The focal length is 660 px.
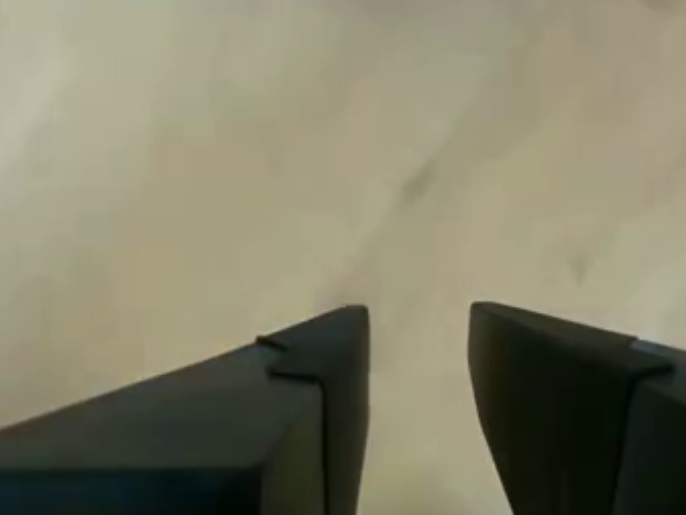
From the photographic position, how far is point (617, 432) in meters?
0.064

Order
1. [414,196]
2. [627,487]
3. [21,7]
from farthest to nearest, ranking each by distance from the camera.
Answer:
[414,196] > [21,7] > [627,487]

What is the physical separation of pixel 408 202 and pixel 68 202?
15.8cm

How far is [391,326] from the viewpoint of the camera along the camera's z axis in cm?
34.1

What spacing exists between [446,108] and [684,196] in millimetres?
133

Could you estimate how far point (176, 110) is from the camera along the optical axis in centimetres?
29.2

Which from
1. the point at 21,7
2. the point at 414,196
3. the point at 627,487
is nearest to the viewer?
the point at 627,487

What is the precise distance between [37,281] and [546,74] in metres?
0.256

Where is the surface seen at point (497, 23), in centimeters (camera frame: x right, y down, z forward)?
(7.3, -11.1, 30.5)

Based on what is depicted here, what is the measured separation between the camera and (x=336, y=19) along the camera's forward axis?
297mm

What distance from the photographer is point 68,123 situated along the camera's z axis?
282mm

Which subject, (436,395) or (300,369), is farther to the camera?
(436,395)

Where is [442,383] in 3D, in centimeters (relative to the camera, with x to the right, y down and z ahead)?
(5.3, 6.7, 35.6)

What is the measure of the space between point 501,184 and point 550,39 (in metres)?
0.074

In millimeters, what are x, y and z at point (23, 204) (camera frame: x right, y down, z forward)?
(-138, -23, 285)

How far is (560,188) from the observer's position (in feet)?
1.104

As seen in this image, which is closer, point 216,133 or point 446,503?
point 216,133

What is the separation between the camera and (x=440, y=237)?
33.7 centimetres

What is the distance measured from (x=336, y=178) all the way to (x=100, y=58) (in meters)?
0.118

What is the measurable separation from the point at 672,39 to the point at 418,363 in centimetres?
20.4

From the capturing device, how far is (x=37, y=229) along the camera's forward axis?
289 mm

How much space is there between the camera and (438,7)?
30.1 cm
